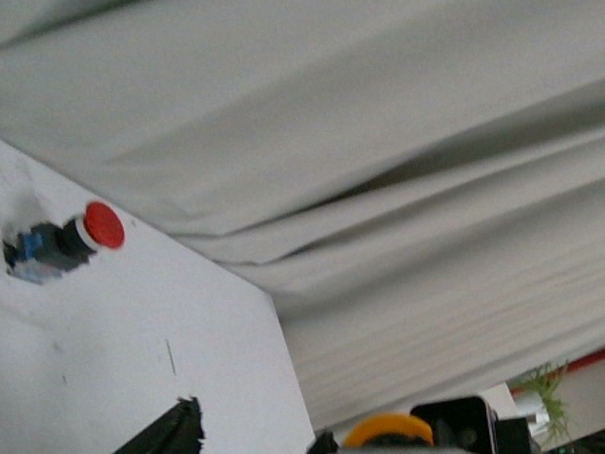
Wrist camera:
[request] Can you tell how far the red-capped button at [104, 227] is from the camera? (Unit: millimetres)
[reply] Roughly 387 mm from the viewpoint.
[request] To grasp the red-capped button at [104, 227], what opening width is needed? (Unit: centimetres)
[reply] I'd put it at 3.4 cm.
